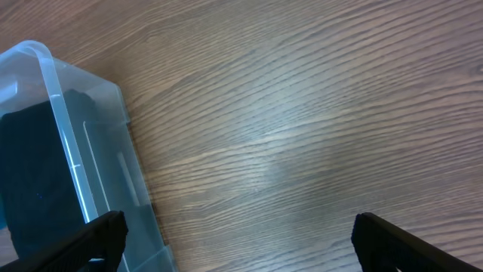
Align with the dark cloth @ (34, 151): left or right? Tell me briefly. Left, no doubt.
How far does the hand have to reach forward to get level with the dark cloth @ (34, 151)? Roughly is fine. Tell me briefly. 252 mm along the approach axis.
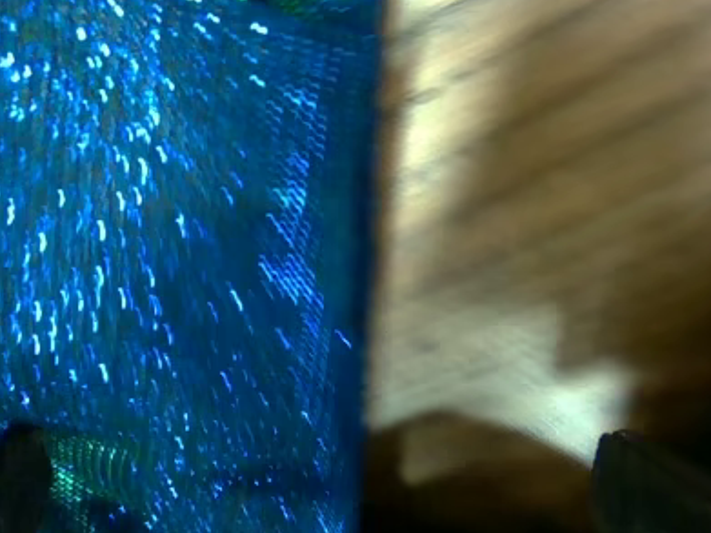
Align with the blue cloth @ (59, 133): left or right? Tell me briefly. Left, no doubt.
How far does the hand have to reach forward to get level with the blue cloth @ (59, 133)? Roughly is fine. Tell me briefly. 43 mm along the approach axis.
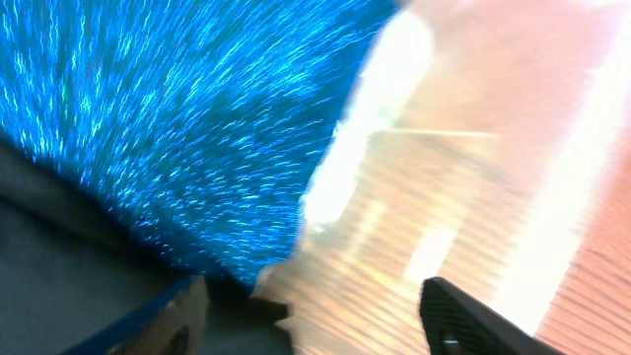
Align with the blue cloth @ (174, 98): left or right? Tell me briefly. Left, no doubt.
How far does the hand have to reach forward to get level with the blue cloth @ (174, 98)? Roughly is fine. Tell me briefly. 120 mm along the approach axis.
